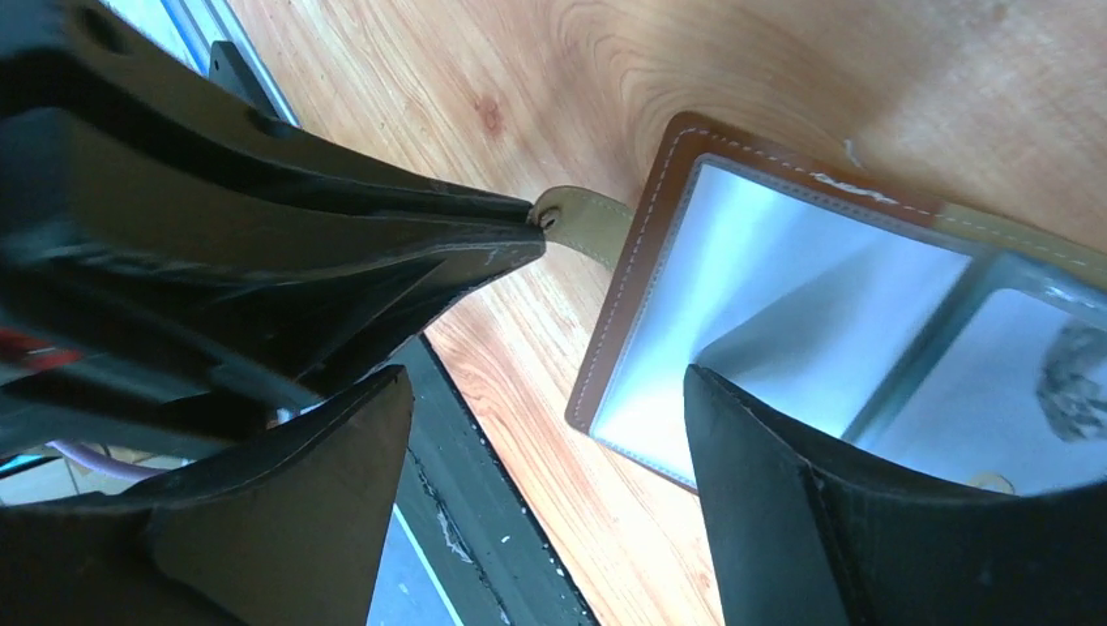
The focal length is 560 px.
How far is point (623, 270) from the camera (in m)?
0.144
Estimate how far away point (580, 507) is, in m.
0.236
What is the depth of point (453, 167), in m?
0.231
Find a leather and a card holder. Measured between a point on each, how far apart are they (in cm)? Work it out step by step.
Leather: at (582, 218), depth ≈ 16.7 cm
Card holder: at (897, 313), depth ≈ 12.0 cm
Difference across the image ≈ 7.1 cm
Depth difference = 16.7 - 12.0 = 4.7 cm
Distance = √(difference across the image² + depth difference²) = √(7.1² + 4.7²) = 8.5 cm
